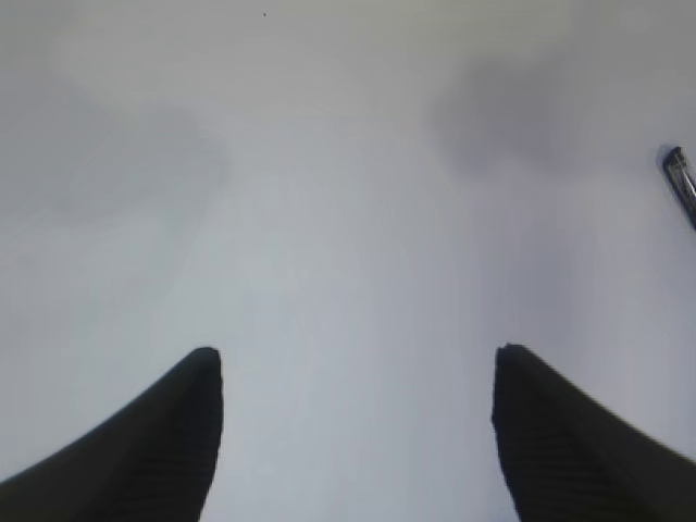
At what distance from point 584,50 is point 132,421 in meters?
0.334

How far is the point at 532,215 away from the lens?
1.077 ft

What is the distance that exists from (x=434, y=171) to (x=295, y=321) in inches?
5.00

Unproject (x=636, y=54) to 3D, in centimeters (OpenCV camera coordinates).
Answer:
(17.5, -11.5, 32.7)

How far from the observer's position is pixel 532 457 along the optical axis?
98 mm

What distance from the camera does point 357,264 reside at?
331mm

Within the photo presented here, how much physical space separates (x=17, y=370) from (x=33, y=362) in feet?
0.036

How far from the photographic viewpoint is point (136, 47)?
0.337 metres

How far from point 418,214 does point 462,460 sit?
0.153 metres

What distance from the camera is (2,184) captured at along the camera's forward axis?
338mm

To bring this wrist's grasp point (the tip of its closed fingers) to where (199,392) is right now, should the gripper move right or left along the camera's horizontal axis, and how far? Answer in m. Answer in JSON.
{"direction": "left", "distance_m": 0.031}

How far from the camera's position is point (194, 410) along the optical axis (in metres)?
0.100

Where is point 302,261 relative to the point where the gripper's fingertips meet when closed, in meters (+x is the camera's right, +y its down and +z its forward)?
(-0.031, -0.024, 0.213)

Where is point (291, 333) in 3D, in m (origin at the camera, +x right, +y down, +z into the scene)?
(-0.035, 0.056, 0.332)

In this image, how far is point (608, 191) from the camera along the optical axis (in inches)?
12.88

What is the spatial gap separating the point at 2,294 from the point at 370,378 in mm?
236

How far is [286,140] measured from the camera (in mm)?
333

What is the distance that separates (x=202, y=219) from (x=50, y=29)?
0.152 meters

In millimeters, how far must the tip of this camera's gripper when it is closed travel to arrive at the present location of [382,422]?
224

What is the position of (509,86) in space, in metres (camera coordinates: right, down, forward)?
(0.099, -0.096, 0.329)

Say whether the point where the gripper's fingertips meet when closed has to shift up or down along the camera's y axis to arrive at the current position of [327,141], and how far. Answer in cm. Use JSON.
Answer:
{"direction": "up", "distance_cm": 9.9}

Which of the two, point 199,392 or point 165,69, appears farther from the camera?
point 165,69

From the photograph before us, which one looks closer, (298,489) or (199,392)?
(199,392)

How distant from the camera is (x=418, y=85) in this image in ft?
1.086

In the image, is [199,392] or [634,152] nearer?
[199,392]
